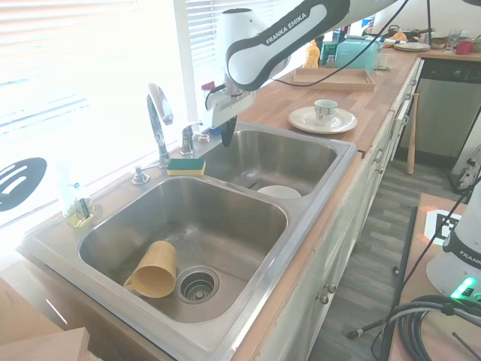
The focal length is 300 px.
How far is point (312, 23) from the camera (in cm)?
49.8
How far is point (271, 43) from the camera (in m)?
0.535
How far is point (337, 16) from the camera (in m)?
0.484
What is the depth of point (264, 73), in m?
0.568
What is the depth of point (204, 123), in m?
0.730
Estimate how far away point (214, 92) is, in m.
0.693
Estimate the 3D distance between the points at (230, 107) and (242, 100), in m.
0.056
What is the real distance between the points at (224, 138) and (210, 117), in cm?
13.7
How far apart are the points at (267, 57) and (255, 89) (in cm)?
6.9
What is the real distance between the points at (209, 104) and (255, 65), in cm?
17.6
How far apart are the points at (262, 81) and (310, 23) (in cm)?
13.2
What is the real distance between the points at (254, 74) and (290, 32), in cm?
9.7
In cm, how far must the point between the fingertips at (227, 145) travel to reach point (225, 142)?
1.8
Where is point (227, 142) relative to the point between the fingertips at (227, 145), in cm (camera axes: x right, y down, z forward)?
0.1, -0.6, -2.0
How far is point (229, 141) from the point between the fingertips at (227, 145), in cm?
2.2
